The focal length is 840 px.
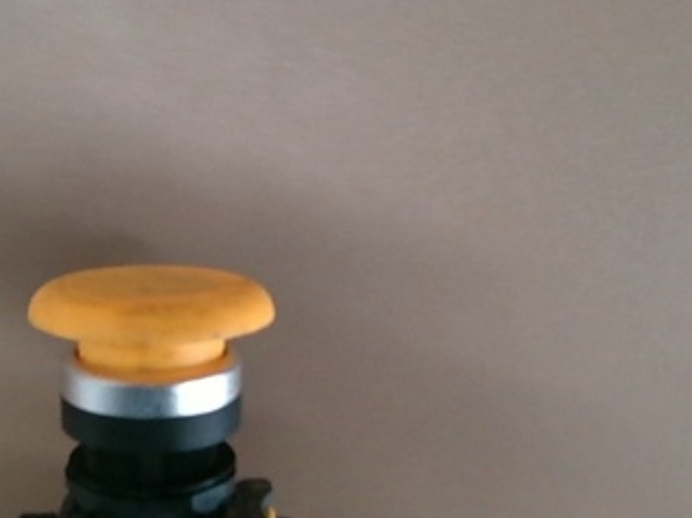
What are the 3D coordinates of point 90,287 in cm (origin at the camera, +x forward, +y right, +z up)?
(14.9, -4.7, -0.5)

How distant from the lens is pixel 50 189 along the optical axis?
0.211 m

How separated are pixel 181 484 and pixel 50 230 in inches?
3.97

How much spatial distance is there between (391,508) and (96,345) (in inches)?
5.36

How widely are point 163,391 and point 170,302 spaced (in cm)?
1.6

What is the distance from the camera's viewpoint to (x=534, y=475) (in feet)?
0.847

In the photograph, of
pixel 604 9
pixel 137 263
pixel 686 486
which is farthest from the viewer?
pixel 686 486

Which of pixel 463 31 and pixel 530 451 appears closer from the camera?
pixel 463 31

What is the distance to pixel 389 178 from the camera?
0.233 meters

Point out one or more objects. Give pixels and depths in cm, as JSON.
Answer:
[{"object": "cap", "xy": [150, 308], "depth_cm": 13.8}]

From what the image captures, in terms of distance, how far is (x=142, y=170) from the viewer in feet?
0.709

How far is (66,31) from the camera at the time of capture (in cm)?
20.6

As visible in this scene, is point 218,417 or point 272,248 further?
point 272,248

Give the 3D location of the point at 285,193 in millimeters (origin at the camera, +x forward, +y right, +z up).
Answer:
(226, -17, 17)

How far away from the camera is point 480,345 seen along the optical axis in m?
0.247

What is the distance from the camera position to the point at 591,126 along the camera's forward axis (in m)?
0.244

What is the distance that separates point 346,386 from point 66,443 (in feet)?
0.261

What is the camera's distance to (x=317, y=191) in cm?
22.8
